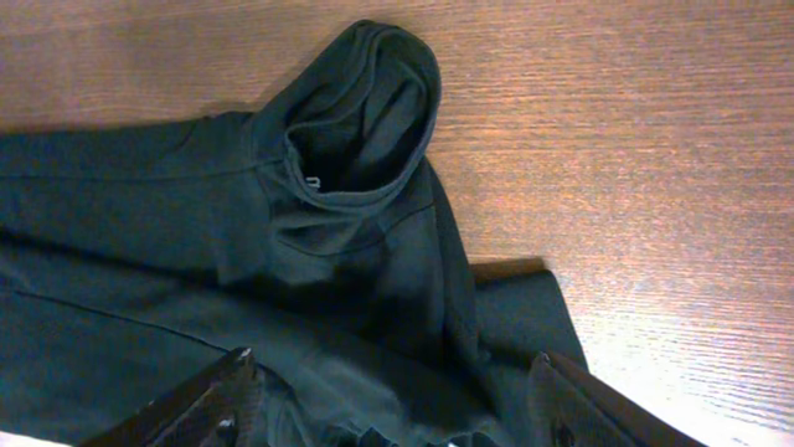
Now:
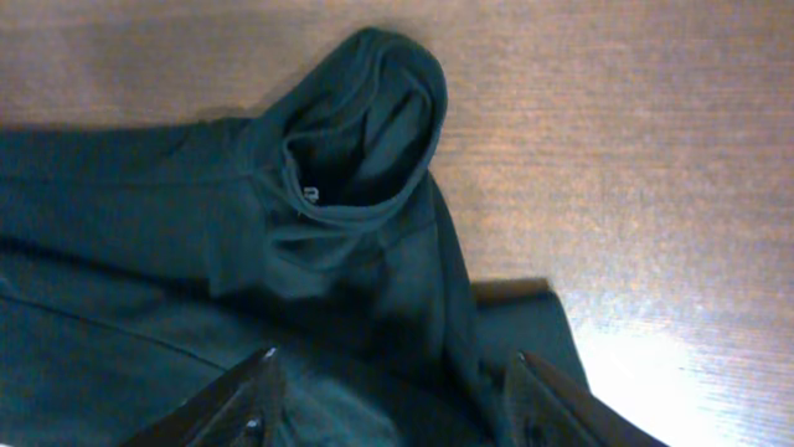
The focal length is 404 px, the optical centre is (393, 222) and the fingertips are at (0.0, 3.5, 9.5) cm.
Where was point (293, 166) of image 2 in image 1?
[295, 155]
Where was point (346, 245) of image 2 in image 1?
[348, 230]
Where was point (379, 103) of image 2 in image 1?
[376, 93]
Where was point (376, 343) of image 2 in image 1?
[379, 322]
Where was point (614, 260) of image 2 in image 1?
[607, 238]
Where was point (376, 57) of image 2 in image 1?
[372, 49]
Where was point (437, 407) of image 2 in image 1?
[439, 384]
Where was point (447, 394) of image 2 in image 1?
[447, 368]
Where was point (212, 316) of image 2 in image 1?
[221, 303]
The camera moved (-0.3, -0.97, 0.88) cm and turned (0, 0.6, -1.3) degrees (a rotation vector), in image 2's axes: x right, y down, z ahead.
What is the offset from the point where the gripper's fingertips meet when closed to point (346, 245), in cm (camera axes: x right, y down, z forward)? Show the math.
Match in image 1: (348, 230)
Lens distortion: small
Corrected for the turn = (348, 230) rotated by (0, -0.6, 1.3) degrees = (344, 229)
Shift in y = 229 - 245 = -16 px
Pixels from centre = 229 - 222 = 7 px
Depth = (focal length * move down - pixels from centre * move ahead) / shift = (404 * (-0.97) - 7 * 0.88) / (-16) = (-391.88 - 6.16) / (-16) = -398.04 / (-16) = 24.9 cm
Right of the camera = (x - centre x) * depth / focal length = (346 - 393) * 24.9 / 404 = -2.9 cm
Down from the camera = (y - centre y) * depth / focal length = (245 - 222) * 24.9 / 404 = 1.4 cm
Offset = (right, down, depth) - fingertips = (-2.9, 1.4, 24.9) - (0.0, 3.5, 9.5) = (-2.9, -2.1, 15.4) cm
Between the fingers? no
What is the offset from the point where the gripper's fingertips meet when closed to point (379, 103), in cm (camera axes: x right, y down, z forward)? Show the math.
Match in image 1: (376, 93)
Lens distortion: small, but the parallax is too slight for a reliable depth
Estimated depth ~ 24.2 cm
Right of the camera = (x - centre x) * depth / focal length = (379 - 393) * 24.2 / 404 = -0.8 cm
Down from the camera = (y - centre y) * depth / focal length = (103 - 222) * 24.2 / 404 = -7.1 cm
Offset = (right, down, depth) - fingertips = (-0.8, -7.1, 24.2) - (0.0, 3.5, 9.5) = (-0.8, -10.6, 14.7) cm
Between the fingers? no
